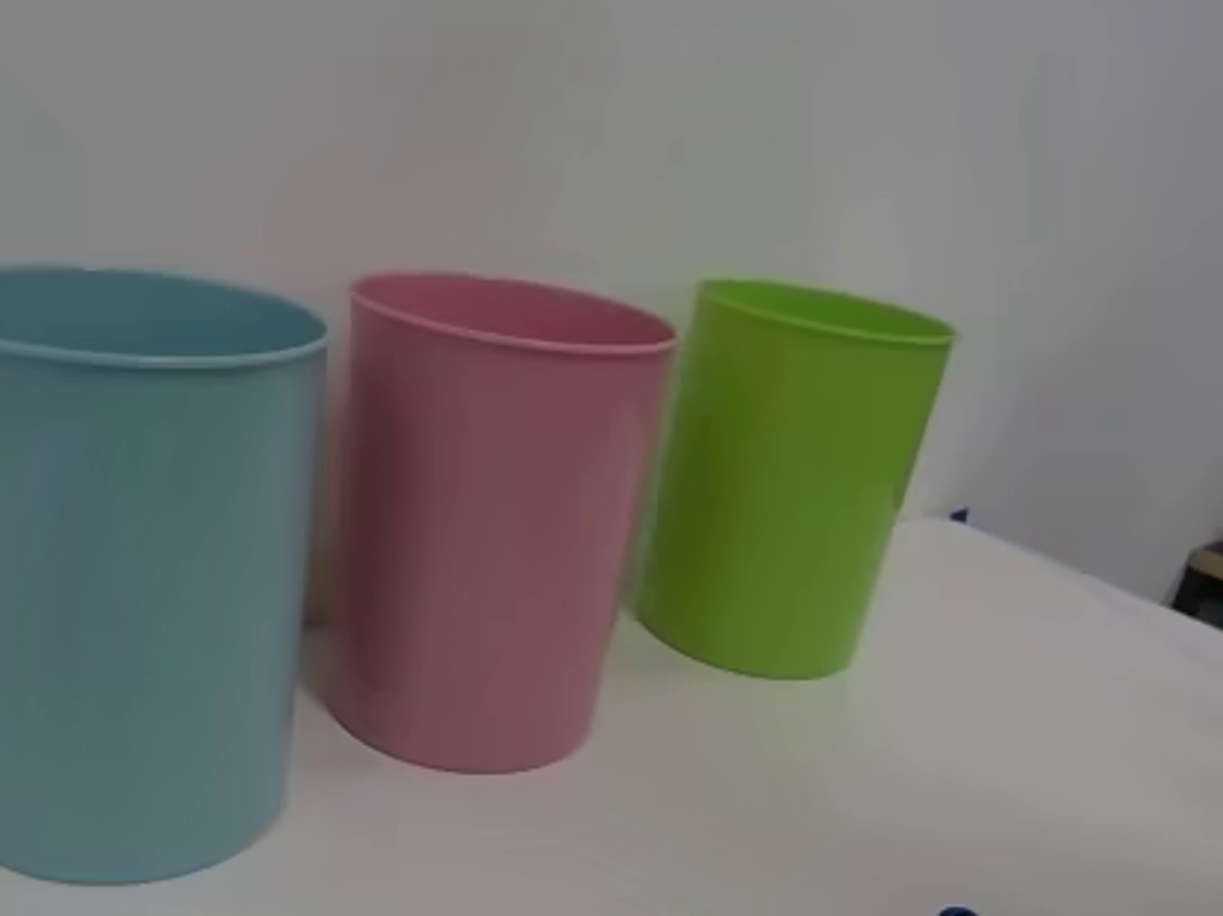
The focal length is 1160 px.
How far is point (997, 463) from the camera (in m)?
1.019
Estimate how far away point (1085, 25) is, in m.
0.841
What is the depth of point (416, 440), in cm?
51.4
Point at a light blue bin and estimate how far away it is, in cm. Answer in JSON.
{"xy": [116, 534], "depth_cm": 40.1}
